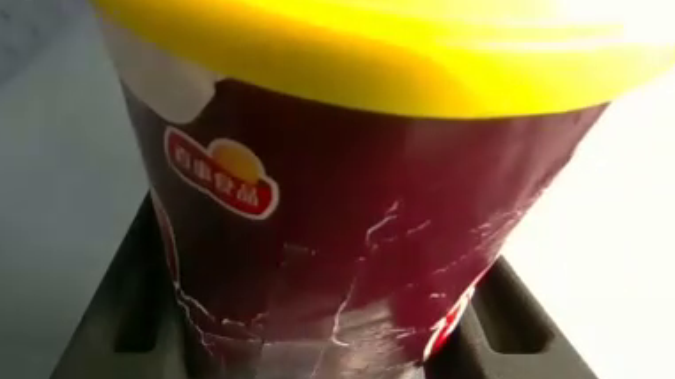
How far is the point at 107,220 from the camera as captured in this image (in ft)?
0.951

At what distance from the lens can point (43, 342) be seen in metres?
0.240

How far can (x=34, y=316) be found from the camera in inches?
9.70

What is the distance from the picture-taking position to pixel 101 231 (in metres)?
0.284

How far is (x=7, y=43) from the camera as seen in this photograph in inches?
13.31

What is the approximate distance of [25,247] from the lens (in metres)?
0.267

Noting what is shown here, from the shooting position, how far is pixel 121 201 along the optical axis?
30.0cm

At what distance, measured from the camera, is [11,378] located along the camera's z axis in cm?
22.6
